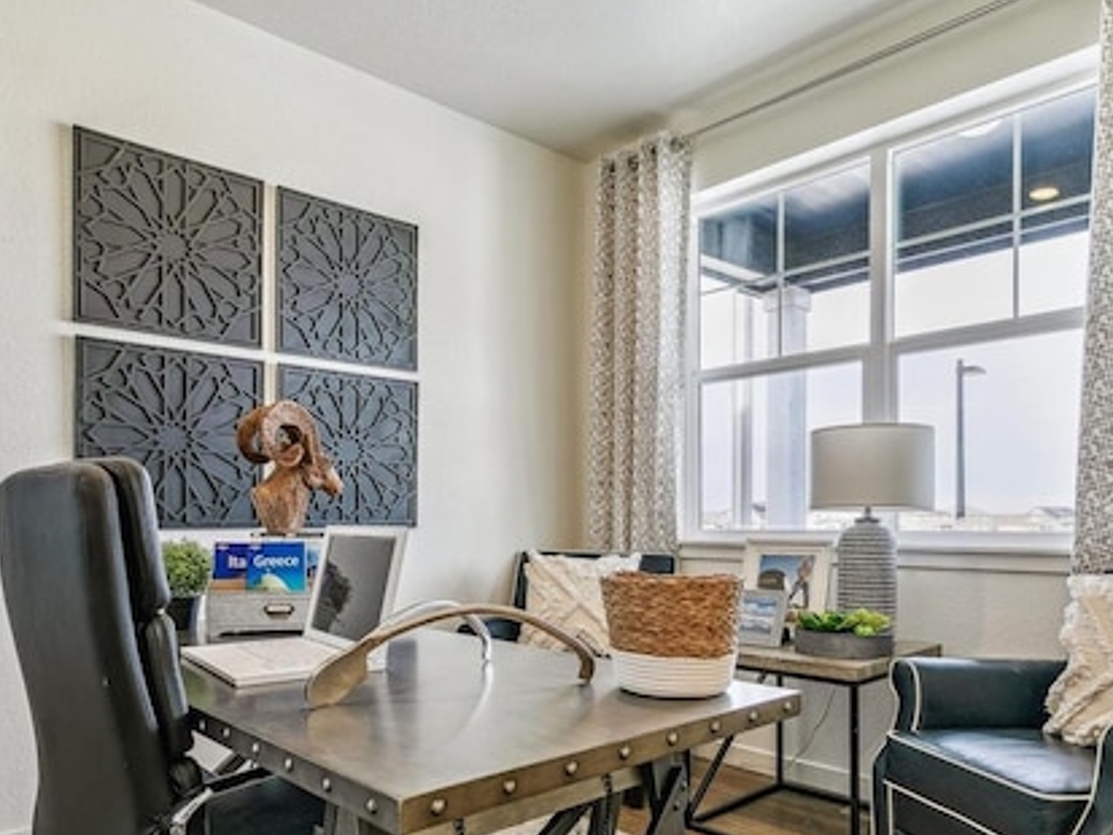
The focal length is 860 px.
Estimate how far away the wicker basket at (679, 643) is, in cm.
121.7
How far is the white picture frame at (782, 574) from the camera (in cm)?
304.9
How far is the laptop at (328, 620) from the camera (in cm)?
150.9
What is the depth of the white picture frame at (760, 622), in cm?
297.3
